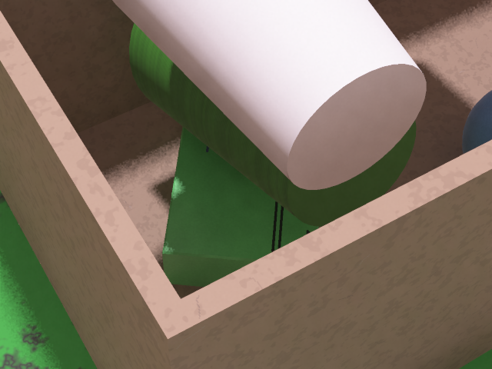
### how much further back is pixel <60, 39> compared to pixel <410, 102>
In centimeters, please.
12.0

### closest to cam between pixel <400, 150> and pixel <387, 337>?
pixel <387, 337>

### Pick the farther one: pixel <344, 172> or pixel <361, 179>.
pixel <361, 179>

### Would pixel <170, 251> be more than 15 centimetres from the camera in this shot?
Yes.

### I want to know how far pixel <361, 179> is from pixel <400, 150>. In centimeters, please.
1.9

